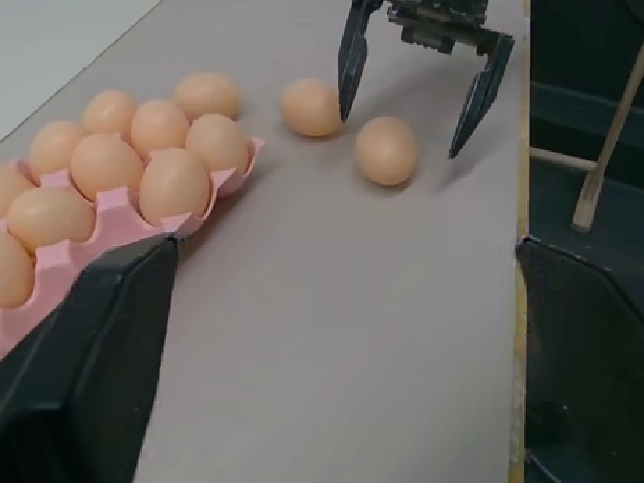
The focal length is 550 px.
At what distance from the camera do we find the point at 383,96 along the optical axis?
1.327 ft

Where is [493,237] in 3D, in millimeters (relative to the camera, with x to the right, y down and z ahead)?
(91, -2, 298)

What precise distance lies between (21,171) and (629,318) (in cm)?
34.9

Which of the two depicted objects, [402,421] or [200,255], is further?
[200,255]

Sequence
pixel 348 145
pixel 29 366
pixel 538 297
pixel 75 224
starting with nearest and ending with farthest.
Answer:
pixel 29 366, pixel 538 297, pixel 75 224, pixel 348 145

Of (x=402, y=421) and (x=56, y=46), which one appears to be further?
(x=56, y=46)

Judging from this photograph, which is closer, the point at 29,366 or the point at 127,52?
the point at 29,366

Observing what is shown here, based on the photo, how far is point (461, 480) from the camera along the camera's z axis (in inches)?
8.41

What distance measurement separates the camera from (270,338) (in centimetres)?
26.6

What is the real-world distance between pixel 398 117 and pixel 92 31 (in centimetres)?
34.5

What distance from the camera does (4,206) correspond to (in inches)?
12.29

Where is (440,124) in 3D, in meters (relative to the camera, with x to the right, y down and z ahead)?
(0.080, -0.080, 0.374)

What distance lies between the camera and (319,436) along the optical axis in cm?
23.0

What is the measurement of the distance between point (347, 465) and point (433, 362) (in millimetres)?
61

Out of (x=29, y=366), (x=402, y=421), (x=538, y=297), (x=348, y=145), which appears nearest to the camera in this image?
(x=29, y=366)

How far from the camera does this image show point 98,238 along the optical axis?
286mm

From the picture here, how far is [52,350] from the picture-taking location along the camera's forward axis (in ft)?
0.207

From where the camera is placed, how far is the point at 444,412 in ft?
0.765

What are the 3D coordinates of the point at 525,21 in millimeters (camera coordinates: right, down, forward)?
(169, -184, 457)

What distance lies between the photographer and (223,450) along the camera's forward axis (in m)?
0.228

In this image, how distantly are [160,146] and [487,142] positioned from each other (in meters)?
0.206

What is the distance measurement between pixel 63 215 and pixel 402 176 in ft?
0.633
